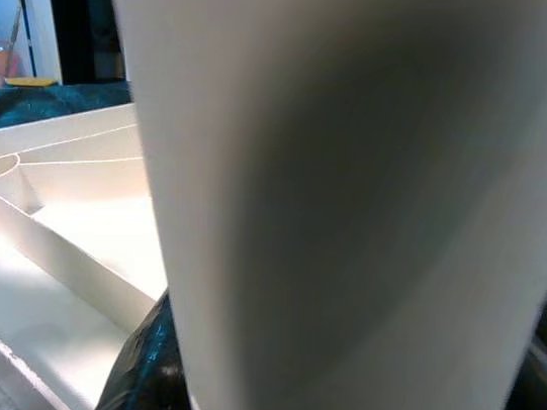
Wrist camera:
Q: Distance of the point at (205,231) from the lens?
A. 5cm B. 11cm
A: A
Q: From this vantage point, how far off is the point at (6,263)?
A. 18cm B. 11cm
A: A
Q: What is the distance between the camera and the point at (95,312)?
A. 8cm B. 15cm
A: B
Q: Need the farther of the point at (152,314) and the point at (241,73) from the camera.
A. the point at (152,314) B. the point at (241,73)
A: A
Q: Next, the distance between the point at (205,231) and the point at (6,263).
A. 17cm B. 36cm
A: A
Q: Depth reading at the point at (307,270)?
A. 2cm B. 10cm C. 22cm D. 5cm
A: D
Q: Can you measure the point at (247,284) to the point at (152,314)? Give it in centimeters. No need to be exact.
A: 3cm
